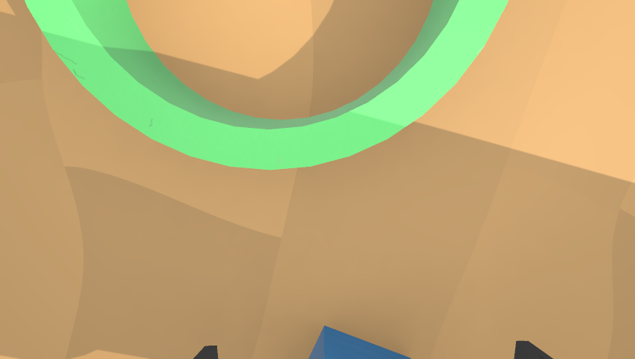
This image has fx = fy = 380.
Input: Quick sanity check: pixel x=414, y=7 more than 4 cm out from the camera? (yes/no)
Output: Yes
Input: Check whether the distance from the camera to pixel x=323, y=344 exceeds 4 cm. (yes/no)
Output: Yes
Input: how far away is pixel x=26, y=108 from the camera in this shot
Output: Approximately 9.7 cm
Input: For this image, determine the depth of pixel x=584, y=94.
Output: Approximately 9.4 cm
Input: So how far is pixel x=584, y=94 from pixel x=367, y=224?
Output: Approximately 6.3 cm
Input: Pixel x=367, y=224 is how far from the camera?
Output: Approximately 10.3 cm
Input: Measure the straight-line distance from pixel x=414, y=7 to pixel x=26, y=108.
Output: Approximately 10.0 cm
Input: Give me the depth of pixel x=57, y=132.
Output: Approximately 9.8 cm
